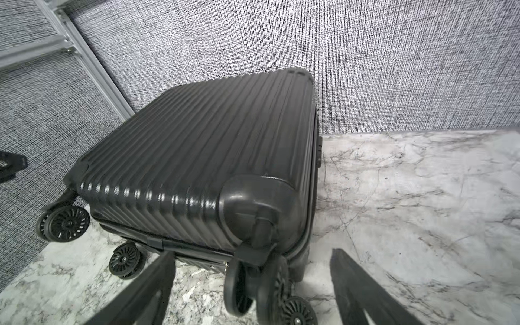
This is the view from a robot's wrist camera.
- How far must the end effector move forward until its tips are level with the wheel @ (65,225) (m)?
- about 0.143 m
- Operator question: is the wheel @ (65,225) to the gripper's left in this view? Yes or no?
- yes
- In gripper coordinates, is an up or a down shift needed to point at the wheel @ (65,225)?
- down
